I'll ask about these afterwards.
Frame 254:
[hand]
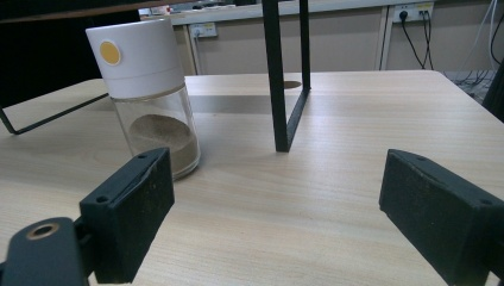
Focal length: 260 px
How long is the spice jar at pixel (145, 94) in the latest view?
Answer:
15.6 centimeters end to end.
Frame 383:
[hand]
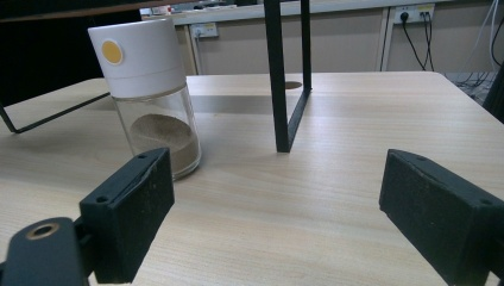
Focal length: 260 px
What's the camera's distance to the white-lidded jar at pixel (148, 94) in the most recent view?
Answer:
23.8 centimeters or so.
